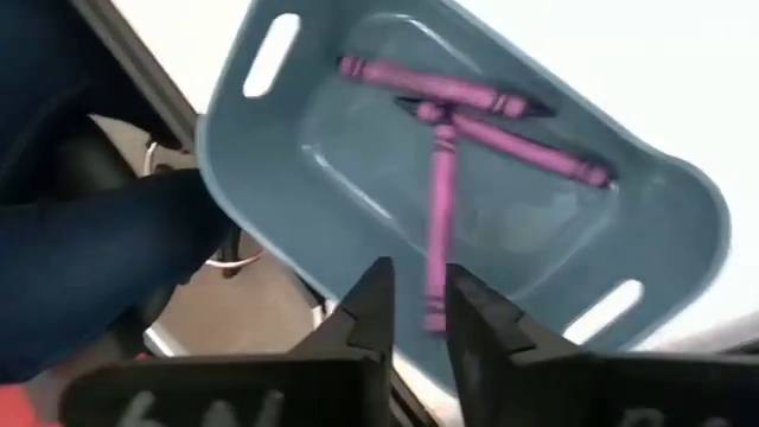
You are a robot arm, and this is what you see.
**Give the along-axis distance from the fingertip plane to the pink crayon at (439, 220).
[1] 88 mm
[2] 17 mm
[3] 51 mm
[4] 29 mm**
3

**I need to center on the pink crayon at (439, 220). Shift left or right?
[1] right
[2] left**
1

